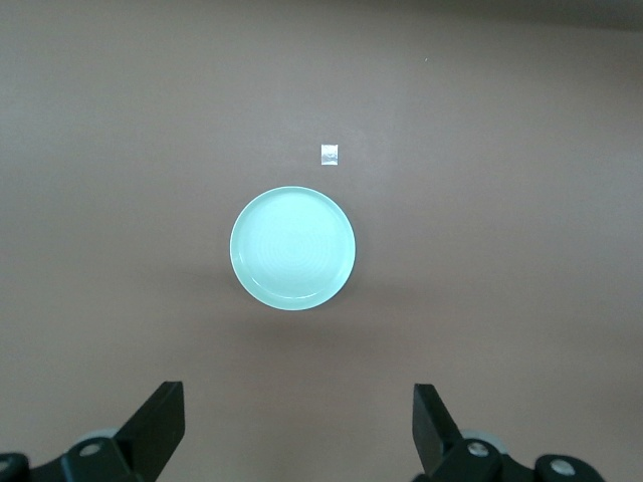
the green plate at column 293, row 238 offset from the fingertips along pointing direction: 42.6 cm
